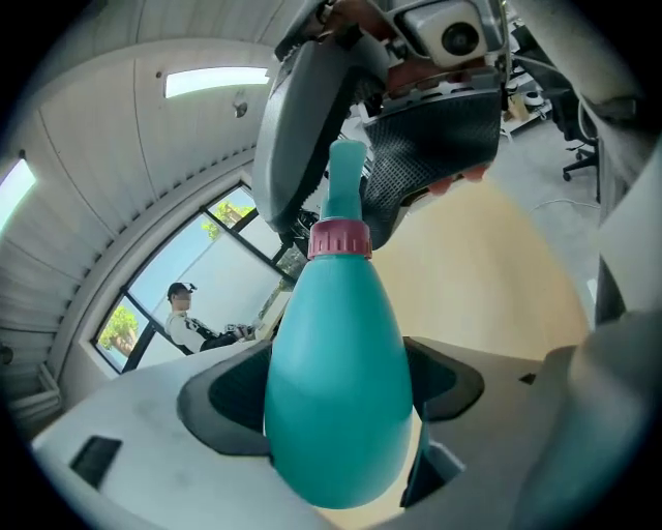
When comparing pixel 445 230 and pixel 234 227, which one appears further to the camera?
pixel 234 227

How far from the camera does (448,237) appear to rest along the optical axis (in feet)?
1.274

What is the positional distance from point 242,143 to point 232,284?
2.473 m

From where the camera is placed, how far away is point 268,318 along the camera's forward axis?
64.31 inches

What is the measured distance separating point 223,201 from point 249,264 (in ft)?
4.229

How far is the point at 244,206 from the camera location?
8.438 ft

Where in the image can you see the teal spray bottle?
(339, 383)

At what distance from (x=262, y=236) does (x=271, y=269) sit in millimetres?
620

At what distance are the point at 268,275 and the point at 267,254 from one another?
0.381 metres

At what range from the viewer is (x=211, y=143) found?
153.5 cm

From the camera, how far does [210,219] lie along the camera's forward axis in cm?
211.9

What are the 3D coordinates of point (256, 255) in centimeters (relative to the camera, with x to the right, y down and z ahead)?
(-130.0, -15.8, 241.5)

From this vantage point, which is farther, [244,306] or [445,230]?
[244,306]

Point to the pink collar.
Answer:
(339, 239)

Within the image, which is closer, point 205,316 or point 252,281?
point 205,316

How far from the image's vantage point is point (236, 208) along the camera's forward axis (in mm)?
2468

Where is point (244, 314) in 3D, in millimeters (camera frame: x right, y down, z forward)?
(-1346, 742, 2088)

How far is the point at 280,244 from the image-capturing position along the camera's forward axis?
277.4 cm

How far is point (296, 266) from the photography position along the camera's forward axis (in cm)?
284.4
